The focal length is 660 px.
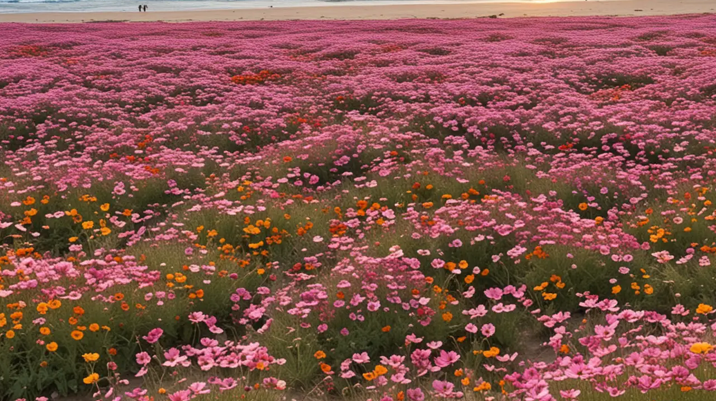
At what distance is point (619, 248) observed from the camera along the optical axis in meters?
5.30

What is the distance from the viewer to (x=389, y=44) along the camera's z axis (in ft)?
61.8

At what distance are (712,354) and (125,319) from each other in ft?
12.4

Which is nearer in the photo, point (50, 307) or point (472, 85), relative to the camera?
point (50, 307)

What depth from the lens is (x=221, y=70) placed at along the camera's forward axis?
15213mm

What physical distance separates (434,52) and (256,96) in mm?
6949

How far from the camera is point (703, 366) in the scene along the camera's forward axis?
3190 mm

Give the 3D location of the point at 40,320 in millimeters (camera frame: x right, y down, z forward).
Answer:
(-2081, 791, 4599)

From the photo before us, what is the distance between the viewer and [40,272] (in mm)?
5004

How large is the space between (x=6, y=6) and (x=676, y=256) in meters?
51.9

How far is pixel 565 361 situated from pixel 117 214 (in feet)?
17.0

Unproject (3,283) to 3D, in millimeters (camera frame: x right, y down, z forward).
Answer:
(-2588, 614, 5147)

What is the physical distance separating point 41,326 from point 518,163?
5259 mm

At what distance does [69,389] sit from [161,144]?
549cm

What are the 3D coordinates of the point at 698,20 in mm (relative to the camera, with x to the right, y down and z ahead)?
(12641, -6693, 23292)

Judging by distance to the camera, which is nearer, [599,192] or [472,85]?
[599,192]

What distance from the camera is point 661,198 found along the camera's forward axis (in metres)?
6.70

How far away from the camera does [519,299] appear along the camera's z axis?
518cm

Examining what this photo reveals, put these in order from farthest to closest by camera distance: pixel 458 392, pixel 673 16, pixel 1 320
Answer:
pixel 673 16 → pixel 1 320 → pixel 458 392

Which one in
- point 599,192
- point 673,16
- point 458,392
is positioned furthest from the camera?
point 673,16

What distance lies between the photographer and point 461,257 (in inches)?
220

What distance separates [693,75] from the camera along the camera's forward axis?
12.3 metres

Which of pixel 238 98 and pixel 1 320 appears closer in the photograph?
pixel 1 320
